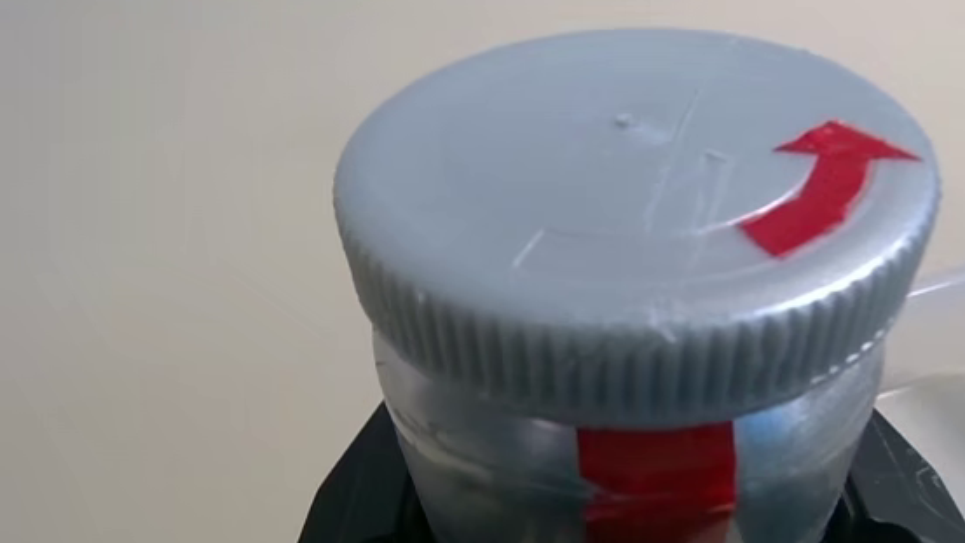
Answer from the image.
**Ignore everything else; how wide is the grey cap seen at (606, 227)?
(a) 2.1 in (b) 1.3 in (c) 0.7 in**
a

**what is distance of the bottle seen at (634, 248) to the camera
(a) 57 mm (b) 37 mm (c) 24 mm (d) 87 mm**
a

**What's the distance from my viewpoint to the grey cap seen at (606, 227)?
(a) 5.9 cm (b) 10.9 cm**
a

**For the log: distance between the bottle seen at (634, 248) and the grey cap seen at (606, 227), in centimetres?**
0.4 cm

